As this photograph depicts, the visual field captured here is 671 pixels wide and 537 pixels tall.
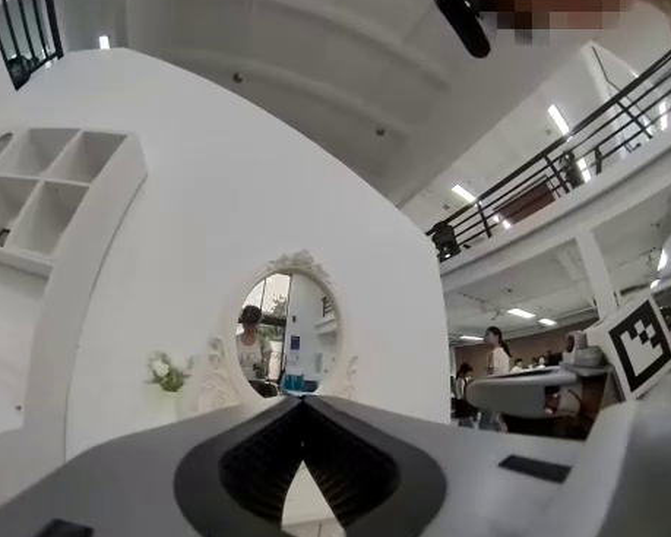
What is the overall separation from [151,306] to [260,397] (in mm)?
554

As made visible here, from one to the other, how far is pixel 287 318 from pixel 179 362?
0.470 metres

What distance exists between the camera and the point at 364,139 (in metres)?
4.683

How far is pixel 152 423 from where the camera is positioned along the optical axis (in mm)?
496

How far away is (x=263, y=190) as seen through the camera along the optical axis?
110.5 cm

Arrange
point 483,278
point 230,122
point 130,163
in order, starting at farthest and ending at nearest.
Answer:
point 483,278
point 230,122
point 130,163

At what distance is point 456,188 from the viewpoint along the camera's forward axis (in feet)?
17.075

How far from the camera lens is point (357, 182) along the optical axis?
152.2cm

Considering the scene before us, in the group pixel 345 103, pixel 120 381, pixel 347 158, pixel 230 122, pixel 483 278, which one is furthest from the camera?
pixel 347 158

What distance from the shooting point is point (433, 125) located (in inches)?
163.61

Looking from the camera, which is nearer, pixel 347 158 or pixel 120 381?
pixel 120 381

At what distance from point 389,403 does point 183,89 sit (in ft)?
8.032

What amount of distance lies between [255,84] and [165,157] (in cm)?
394.5

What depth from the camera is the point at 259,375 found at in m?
0.769

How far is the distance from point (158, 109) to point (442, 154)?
519.6cm

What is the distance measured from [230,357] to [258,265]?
1.345ft

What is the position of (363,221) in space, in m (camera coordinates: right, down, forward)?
(0.174, -0.290, 1.362)

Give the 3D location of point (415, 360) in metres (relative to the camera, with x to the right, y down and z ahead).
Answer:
(0.451, 0.497, 1.136)

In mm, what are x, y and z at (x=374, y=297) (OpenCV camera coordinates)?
(209, 152, 1152)

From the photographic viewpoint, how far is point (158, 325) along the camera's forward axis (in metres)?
0.645

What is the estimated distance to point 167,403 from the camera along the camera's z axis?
1.650ft

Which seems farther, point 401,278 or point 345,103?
point 345,103

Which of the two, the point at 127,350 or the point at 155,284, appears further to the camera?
the point at 155,284
